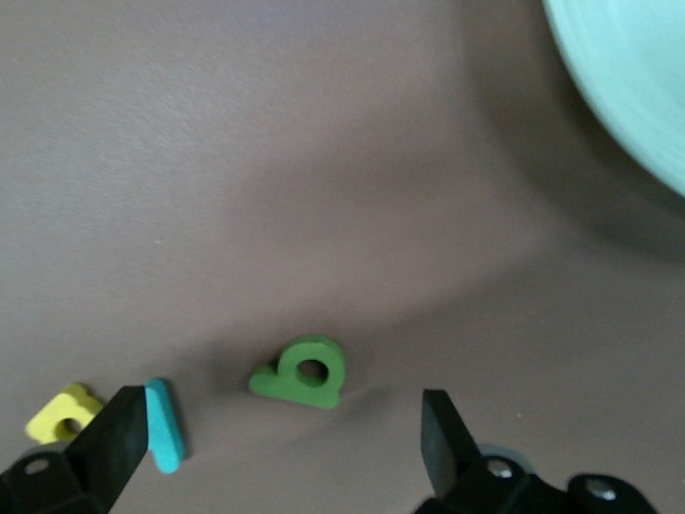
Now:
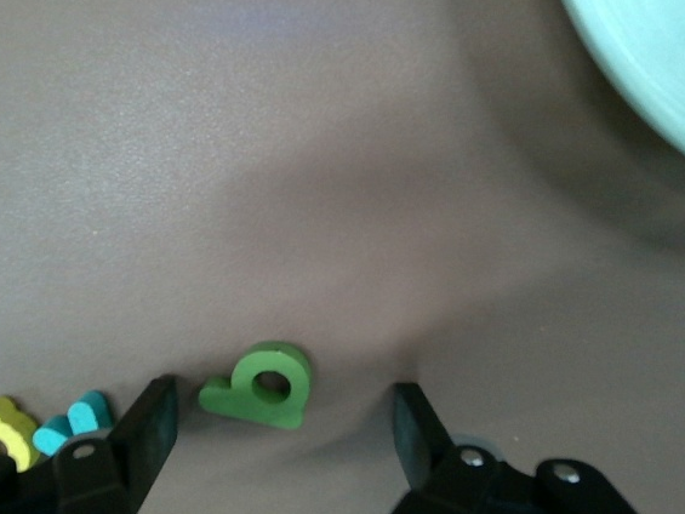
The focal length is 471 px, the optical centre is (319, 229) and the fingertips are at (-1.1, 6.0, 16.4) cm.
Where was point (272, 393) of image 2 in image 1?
[312, 378]
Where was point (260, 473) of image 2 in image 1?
[302, 447]
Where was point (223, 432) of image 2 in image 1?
[272, 412]
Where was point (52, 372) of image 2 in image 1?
[119, 362]
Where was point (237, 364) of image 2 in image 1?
[282, 353]
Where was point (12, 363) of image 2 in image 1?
[84, 355]
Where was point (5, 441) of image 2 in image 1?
[80, 421]
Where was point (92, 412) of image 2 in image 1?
[156, 397]
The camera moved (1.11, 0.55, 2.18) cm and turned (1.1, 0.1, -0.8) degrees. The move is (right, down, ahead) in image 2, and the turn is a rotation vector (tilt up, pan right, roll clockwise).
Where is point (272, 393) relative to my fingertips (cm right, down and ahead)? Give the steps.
Same point in image 1: (312, 378)
Lens distortion: small
With the camera's turn undone = (312, 378) rotated by (-1.1, -0.1, 0.8) degrees = (309, 388)
Parallax in x = 309 - 272 = 37 px
Pixels from centre = 309 - 319 = -10 px
Depth = (focal length * move right - pixels from centre * move ahead) / parallax = (471 * 1.11 - (-10) * 2.18) / 37 = (522.81 - (-21.8)) / 37 = 544.61 / 37 = 14.7 cm
Right of the camera = (x - centre x) * depth / focal length = (272 - 319) * 14.7 / 471 = -1.5 cm
Down from the camera = (y - centre y) * depth / focal length = (393 - 229) * 14.7 / 471 = 5.1 cm
From the fingertips = (right, down, depth) - fingertips = (-1.5, 5.1, 14.7) - (-1.1, 6.0, 16.4) = (-0.4, -0.9, -1.7) cm
Would the fingertips close on that exact spot? maybe
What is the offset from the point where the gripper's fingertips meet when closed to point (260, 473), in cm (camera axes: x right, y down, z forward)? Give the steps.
Same point in image 1: (302, 447)
Lens distortion: small
With the camera's turn undone = (302, 447) rotated by (-1.1, -0.1, 0.8) degrees = (298, 458)
Parallax in x = 298 - 260 = 38 px
Pixels from centre = 298 - 319 = -21 px
Depth = (focal length * move right - pixels from centre * move ahead) / parallax = (471 * 1.11 - (-21) * 2.18) / 38 = (522.81 - (-45.78)) / 38 = 568.59 / 38 = 15.0 cm
Right of the camera = (x - centre x) * depth / focal length = (260 - 319) * 15.0 / 471 = -1.9 cm
Down from the camera = (y - centre y) * depth / focal length = (473 - 229) * 15.0 / 471 = 7.8 cm
From the fingertips = (right, down, depth) - fingertips = (-1.9, 7.8, 15.0) - (-1.1, 6.0, 16.4) = (-0.8, 1.8, -1.4) cm
Would the fingertips close on that exact spot? maybe
